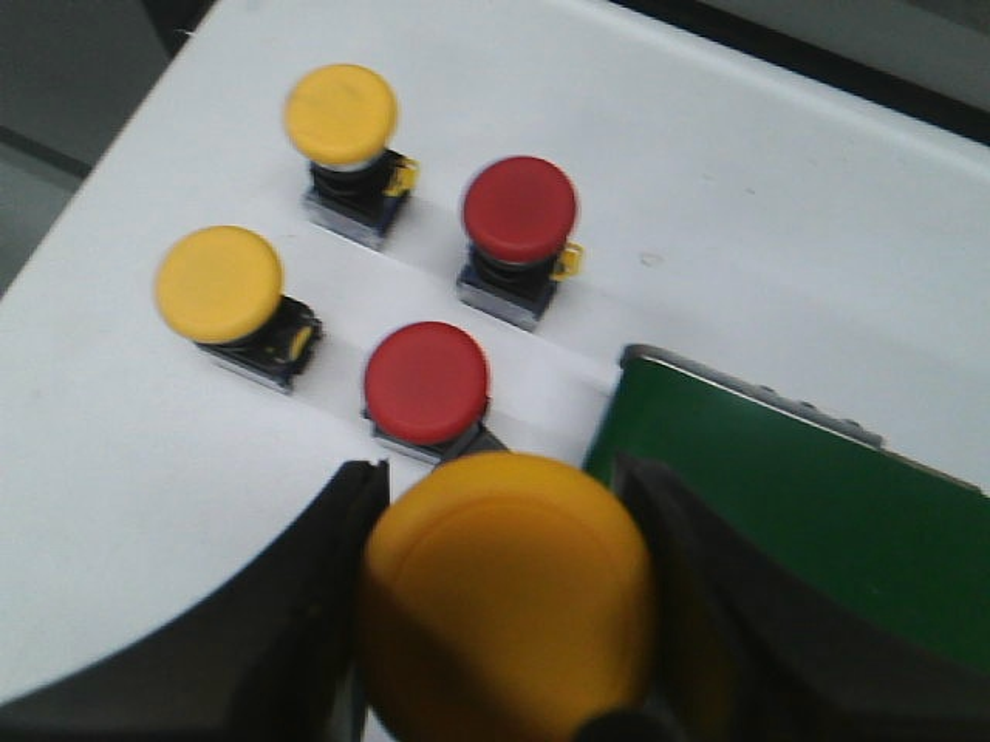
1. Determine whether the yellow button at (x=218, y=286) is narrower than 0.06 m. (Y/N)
Y.
